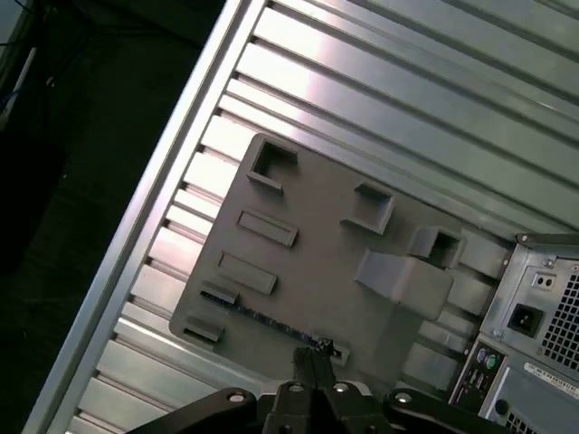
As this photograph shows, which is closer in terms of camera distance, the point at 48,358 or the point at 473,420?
the point at 473,420

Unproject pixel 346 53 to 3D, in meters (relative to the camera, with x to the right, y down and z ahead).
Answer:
(0.057, -0.165, 0.351)

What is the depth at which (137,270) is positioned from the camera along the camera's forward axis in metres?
0.344

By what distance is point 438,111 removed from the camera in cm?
34.9

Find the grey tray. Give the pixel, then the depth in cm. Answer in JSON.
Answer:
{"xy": [308, 236], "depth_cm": 33.8}

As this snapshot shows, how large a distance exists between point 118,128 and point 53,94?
0.241m

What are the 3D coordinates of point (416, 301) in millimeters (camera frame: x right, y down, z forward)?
(71, 44, 199)

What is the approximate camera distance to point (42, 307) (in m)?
1.108

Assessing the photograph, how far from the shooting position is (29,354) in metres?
1.101

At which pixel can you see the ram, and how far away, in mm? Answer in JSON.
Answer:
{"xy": [270, 318], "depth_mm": 332}

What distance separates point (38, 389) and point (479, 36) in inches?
55.33

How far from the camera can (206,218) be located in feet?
1.133

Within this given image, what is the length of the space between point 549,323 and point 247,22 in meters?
0.378

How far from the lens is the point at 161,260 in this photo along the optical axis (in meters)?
0.343

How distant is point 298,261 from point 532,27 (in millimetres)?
327

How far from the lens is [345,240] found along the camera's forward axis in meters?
0.338

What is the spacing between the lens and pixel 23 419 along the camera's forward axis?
109.3 cm

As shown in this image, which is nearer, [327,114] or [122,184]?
[327,114]

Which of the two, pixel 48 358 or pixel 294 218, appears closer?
pixel 294 218
